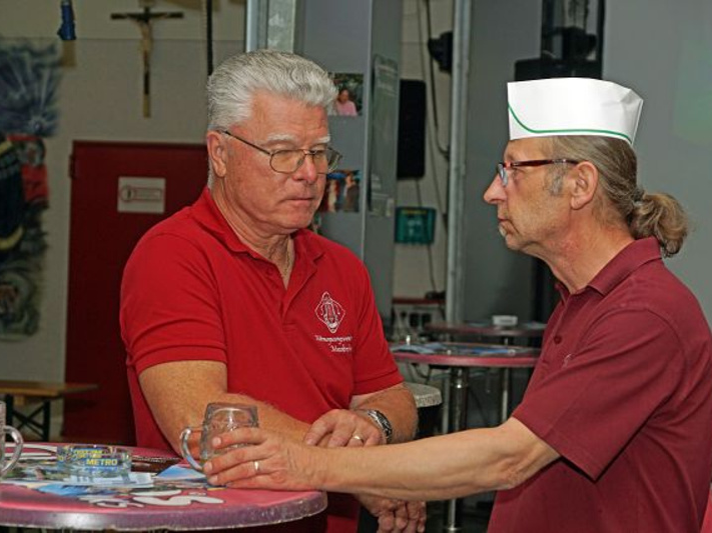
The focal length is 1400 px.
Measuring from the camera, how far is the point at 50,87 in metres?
11.1

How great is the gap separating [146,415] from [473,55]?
7118 mm

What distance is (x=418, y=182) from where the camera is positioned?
10895 mm

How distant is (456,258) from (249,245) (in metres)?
6.97

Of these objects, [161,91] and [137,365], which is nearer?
[137,365]

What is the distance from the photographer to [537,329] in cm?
827

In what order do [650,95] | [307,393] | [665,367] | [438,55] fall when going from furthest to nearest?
[438,55], [650,95], [307,393], [665,367]

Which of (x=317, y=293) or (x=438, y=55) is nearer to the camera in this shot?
(x=317, y=293)

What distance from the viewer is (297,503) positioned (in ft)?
6.90

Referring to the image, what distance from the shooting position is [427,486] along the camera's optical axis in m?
2.23

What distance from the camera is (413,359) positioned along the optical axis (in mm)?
6178

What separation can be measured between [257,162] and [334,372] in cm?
45

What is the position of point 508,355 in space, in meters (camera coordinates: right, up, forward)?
(0.69, -0.40, 6.34)

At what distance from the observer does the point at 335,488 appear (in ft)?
7.27

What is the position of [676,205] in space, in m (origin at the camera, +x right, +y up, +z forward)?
(0.58, 0.11, 2.53)

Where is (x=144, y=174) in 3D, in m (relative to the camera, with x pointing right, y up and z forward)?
(-1.63, 0.71, 10.79)

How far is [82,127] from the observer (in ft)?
36.2

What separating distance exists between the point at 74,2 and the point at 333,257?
8.49 meters

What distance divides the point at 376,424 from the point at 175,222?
0.56 m

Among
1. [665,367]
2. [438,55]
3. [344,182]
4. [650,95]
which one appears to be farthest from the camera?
[438,55]

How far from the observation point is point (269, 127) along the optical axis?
2.76m

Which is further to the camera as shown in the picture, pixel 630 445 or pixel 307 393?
pixel 307 393

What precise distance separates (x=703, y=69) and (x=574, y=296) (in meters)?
6.12
